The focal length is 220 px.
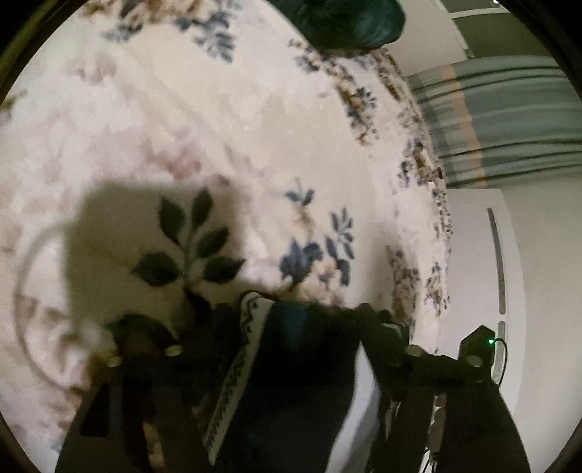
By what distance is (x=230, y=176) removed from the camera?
0.142 metres

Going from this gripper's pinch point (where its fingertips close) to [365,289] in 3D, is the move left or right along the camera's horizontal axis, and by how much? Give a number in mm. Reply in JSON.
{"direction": "right", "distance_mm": 87}

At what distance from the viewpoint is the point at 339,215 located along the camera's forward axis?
0.757ft

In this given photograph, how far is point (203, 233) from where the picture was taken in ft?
0.415

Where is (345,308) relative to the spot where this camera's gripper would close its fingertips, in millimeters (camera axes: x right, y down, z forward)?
(55, 31, 92)

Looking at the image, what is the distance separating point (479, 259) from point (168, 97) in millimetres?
1281

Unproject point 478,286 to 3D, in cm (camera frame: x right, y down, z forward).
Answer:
(88.2, 19.6, 77.2)

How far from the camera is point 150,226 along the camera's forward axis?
0.102 m

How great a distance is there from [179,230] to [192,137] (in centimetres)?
6.1

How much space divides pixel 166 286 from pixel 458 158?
1.589 m

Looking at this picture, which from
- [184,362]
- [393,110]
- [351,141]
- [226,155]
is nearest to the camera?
[184,362]

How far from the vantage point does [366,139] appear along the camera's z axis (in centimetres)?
31.0

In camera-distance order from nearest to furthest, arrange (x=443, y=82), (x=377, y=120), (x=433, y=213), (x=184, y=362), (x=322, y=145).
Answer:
(x=184, y=362)
(x=322, y=145)
(x=377, y=120)
(x=433, y=213)
(x=443, y=82)

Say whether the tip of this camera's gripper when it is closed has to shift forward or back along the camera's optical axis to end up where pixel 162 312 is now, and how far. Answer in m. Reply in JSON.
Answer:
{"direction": "back", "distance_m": 0.027}

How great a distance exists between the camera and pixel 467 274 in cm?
83.9

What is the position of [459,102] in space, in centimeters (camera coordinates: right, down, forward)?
(94.2, -80.5, 79.2)

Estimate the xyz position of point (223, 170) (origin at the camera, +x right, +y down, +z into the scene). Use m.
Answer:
(-0.046, -0.050, 0.138)

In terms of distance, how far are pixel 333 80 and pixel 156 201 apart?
0.306 metres

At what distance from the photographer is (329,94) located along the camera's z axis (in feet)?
0.817

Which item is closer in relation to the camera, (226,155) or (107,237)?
(107,237)

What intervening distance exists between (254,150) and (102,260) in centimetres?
12.8

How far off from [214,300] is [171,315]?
1.16 inches

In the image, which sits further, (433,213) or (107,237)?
(433,213)

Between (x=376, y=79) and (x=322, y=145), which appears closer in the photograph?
(x=322, y=145)

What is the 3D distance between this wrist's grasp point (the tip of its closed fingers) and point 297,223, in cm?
7.5

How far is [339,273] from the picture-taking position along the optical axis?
0.221 meters

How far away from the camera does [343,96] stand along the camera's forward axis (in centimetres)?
27.7
